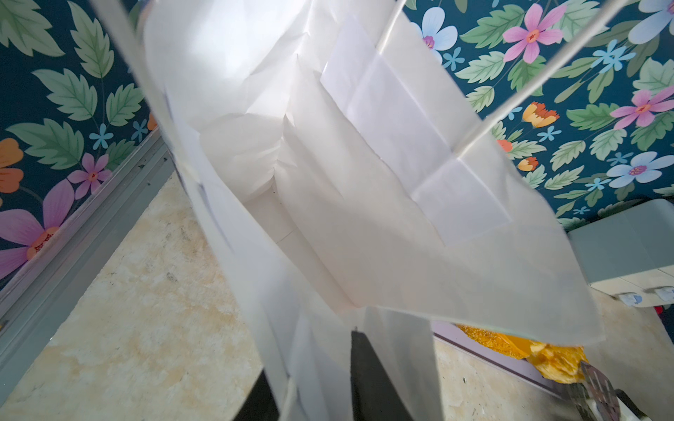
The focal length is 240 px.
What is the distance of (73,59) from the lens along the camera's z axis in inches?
9.85

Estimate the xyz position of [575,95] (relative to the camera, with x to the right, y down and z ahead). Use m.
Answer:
(0.412, -0.179, 0.388)

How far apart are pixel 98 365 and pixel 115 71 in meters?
0.319

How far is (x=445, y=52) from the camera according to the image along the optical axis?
0.382 meters

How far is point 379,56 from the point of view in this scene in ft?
0.381

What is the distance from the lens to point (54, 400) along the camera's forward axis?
0.663 ft

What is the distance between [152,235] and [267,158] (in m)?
0.173

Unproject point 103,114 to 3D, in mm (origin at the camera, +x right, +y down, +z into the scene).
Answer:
(-289, -118, 304)

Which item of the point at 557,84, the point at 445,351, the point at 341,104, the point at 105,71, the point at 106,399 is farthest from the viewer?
the point at 557,84

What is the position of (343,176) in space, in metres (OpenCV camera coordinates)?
(0.013, -0.025, 0.184)

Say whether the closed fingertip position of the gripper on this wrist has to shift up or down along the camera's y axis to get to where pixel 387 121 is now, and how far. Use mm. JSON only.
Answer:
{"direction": "up", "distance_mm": 96}

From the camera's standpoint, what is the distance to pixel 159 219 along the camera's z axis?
11.66 inches

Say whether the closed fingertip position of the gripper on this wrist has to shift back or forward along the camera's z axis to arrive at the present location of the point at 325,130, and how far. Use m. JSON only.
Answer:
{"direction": "forward", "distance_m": 0.075}

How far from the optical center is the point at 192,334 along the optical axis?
25.5 cm

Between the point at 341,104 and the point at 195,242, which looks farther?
the point at 195,242

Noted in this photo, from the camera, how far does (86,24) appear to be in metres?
0.250

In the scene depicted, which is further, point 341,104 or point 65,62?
point 65,62

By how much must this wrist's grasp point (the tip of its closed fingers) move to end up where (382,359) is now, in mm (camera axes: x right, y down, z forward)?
(49, 72, 112)

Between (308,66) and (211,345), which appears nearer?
(308,66)

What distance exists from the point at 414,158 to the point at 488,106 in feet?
1.384

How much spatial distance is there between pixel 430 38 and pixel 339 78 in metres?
0.342

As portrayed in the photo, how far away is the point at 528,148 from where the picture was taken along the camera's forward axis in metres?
0.470

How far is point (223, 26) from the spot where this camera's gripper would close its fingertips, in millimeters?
133

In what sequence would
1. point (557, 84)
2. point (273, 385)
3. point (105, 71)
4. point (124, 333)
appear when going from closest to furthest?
point (273, 385)
point (124, 333)
point (105, 71)
point (557, 84)

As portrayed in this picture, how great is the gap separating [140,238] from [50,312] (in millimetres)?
97

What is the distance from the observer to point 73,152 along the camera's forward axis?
28.2 centimetres

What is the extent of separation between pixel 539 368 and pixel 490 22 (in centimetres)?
48.0
